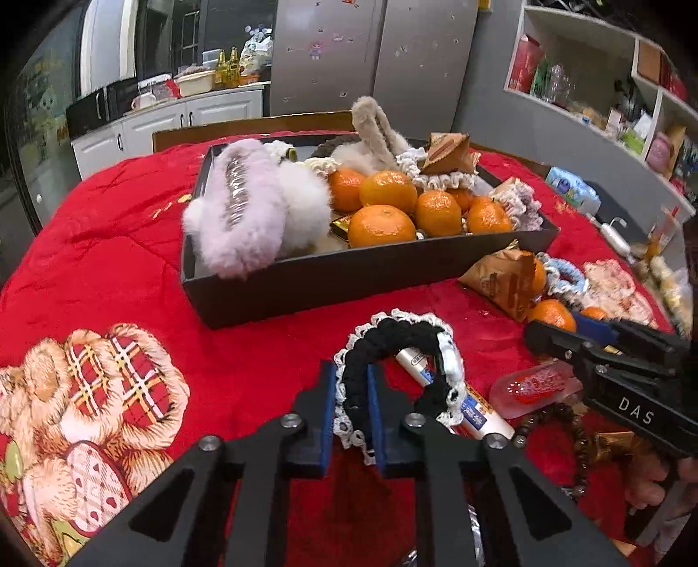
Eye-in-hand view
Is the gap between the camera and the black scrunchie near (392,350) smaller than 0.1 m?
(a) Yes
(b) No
b
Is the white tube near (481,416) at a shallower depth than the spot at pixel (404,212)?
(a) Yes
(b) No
a
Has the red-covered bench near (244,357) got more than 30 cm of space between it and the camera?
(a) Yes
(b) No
b
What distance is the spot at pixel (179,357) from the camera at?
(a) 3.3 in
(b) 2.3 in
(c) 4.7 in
c
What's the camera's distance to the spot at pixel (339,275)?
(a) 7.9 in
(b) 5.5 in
b
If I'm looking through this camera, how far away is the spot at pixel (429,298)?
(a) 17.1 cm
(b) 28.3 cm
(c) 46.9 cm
a
